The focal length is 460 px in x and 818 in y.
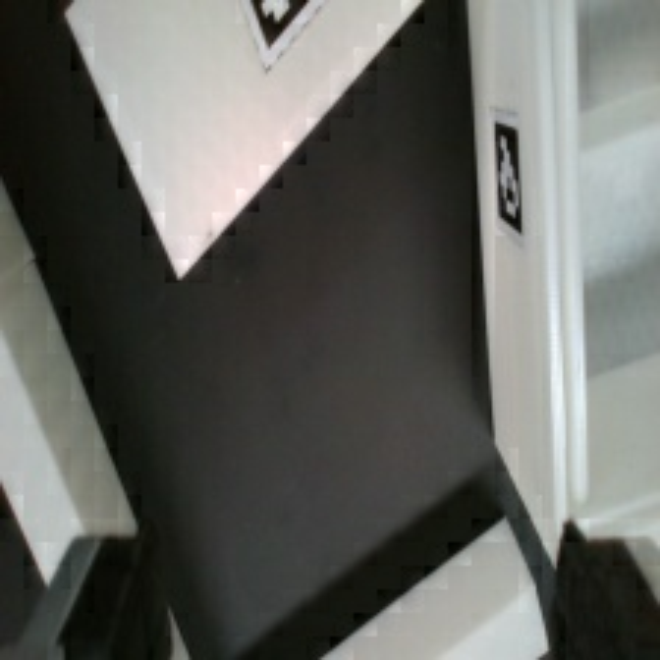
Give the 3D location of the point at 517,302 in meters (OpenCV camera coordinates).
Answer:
(0.067, -0.005, 0.170)

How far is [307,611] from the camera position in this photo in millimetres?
222

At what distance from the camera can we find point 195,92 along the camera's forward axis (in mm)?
152

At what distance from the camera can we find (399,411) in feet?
0.682

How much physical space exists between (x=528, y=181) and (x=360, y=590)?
5.16 inches

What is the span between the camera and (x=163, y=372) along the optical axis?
19.9 cm

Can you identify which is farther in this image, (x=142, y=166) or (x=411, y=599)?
(x=411, y=599)

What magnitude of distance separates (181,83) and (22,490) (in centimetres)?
10.5

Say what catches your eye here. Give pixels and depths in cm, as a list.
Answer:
- tag (508, 178): 16.4 cm

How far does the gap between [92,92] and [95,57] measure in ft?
0.114

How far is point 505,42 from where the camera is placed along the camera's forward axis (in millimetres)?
154

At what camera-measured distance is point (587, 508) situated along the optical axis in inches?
6.67

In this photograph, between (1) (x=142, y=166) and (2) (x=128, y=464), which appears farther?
(2) (x=128, y=464)

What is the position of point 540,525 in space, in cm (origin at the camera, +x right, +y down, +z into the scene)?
(7.8, 4.3, 17.8)

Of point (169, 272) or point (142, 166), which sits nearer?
point (142, 166)

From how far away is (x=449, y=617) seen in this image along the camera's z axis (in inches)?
8.00

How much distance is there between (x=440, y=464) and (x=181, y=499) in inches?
4.63

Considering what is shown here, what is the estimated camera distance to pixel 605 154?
193mm
